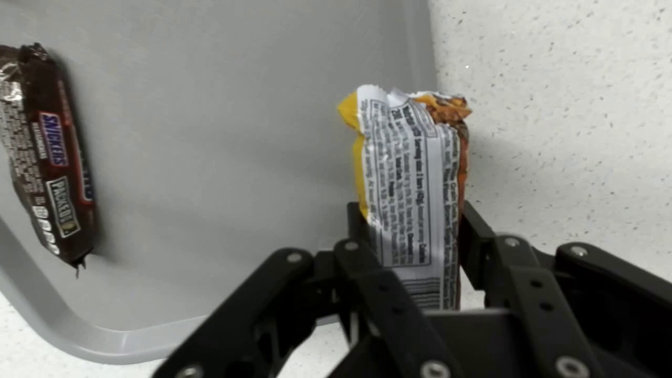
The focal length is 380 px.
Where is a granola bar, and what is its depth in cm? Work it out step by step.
Location: (407, 157)
Edges: (357, 196), (464, 198)
Size in pixels = sqrt((464 - 357)^2 + (198 - 196)^2) = 107 px
Physical size: about 4.0 cm
Distance from the camera = focal length * physical size / size in pixels = 380 * 4.0 / 107 = 14.2 cm
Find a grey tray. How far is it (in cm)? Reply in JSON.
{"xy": [221, 137], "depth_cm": 23.1}
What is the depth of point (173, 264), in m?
0.273
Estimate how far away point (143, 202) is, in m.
0.249
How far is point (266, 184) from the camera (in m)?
0.247
